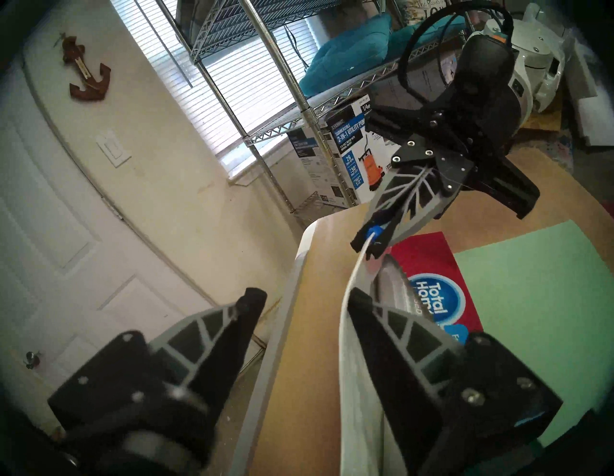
In terms of distance to the camera, which is greater: the point at (x=260, y=343) or the point at (x=216, y=35)? the point at (x=260, y=343)
Depth estimate for the point at (x=107, y=299), please. Measure in metres. 0.802 meters
Less than 0.3 meters between the lens and the point at (x=116, y=54)? (yes/no) no
I want to know how far the point at (x=210, y=95) is from the camera. Measure in metres. 0.910 meters
